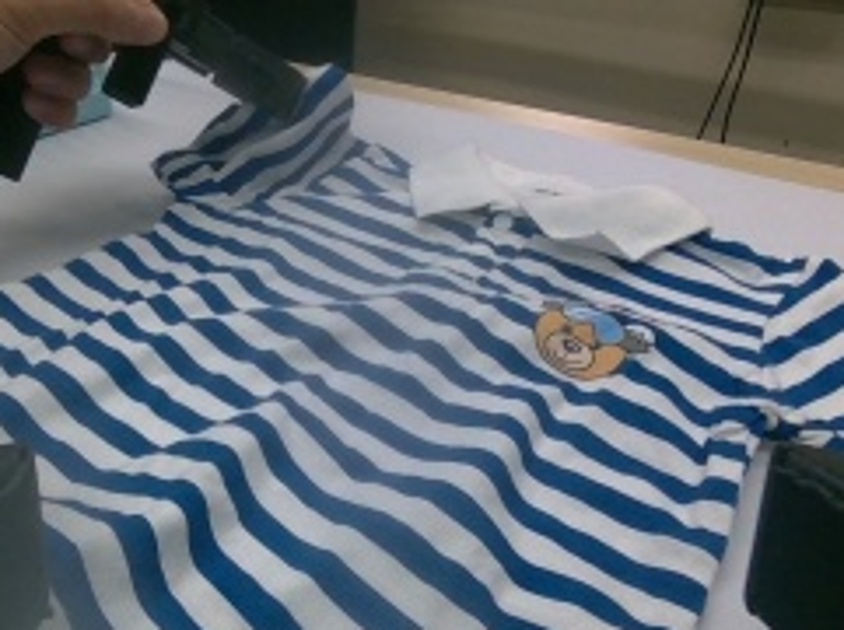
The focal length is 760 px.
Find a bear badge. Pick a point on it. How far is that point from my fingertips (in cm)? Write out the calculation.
Where the fingertips would meet: pixel (384, 462), depth ≈ 11.2 cm
Bear badge: pixel (583, 337), depth ≈ 26.3 cm
Forward = object depth - fingertip depth = 26.3 - 11.2 = 15.1 cm
Right of the fingertips ≈ 8.1 cm
Down from the fingertips ≈ -3.4 cm
Distance = √(forward² + right² + down²) = √(15.1² + 8.1² + (-3.4)²) = 17.5 cm
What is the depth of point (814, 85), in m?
1.239
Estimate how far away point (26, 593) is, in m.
0.086
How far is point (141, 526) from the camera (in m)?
0.177
